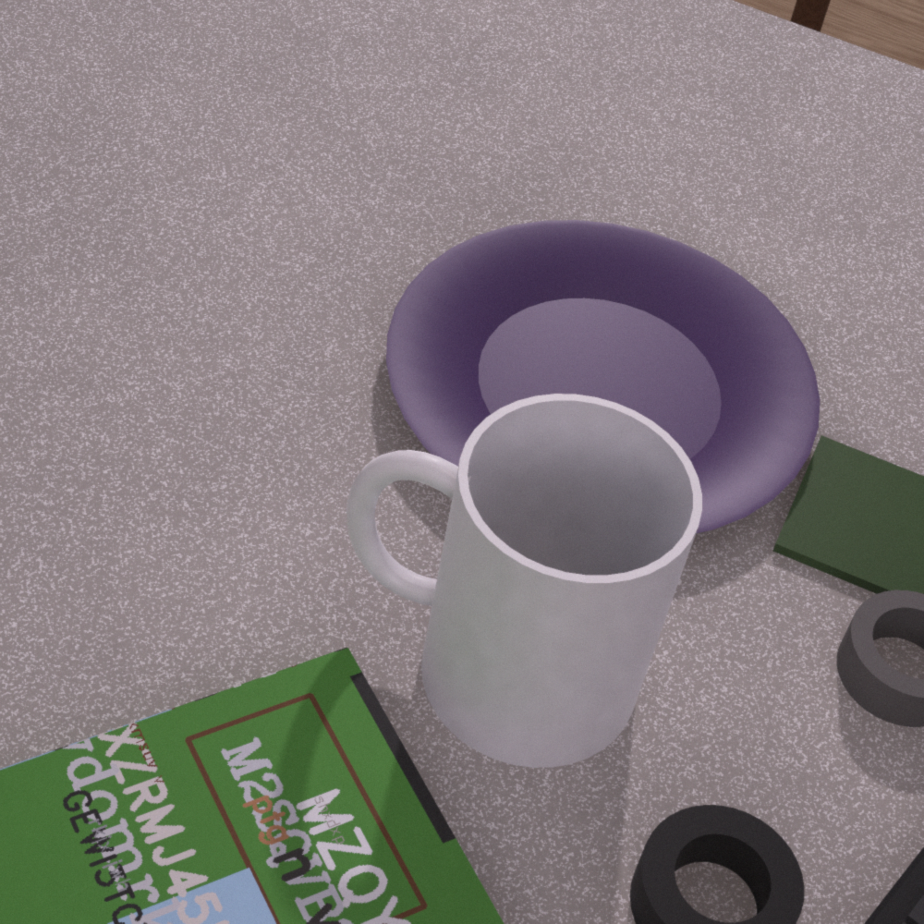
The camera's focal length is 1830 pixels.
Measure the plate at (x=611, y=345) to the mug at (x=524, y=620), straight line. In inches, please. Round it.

around 9 inches

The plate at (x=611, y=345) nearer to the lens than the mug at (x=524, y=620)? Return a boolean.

false

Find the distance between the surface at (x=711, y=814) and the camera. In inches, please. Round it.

around 24 inches

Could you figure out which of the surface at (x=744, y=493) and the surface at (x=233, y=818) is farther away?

the surface at (x=744, y=493)

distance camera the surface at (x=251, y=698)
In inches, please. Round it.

around 25 inches

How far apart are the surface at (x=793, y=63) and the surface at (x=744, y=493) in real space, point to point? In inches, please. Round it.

around 12 inches

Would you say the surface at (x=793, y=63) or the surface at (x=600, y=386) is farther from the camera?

the surface at (x=793, y=63)

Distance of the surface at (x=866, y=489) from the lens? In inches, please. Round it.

around 29 inches

